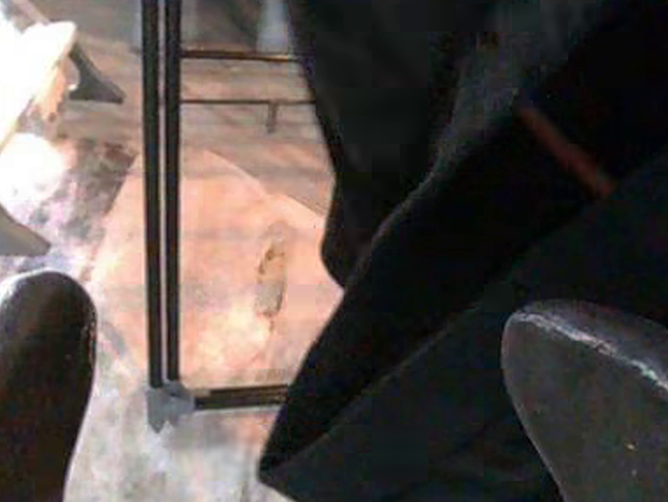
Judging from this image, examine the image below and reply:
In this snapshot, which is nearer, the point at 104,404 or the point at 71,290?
the point at 71,290

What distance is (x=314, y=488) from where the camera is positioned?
0.32 m

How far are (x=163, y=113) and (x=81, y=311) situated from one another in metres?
0.63

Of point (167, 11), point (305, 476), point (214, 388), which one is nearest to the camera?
point (305, 476)

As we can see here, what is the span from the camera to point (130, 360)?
0.89 m

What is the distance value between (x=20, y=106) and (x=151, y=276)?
0.33m

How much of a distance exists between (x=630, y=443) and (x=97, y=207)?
1.04 metres

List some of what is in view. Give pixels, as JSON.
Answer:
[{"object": "black cloth", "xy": [490, 304]}]

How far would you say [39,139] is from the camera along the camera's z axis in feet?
3.63

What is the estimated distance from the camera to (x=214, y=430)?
854mm

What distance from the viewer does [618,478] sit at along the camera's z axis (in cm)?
7.9

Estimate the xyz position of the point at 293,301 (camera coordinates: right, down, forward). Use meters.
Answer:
(-0.056, 0.070, 0.991)

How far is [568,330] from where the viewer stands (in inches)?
3.54

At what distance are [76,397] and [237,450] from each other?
2.595ft

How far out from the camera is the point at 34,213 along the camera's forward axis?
1.01m

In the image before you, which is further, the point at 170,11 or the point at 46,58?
the point at 46,58

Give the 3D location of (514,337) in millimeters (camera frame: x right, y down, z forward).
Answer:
(25, 12, 103)

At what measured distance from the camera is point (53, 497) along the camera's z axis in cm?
8.1
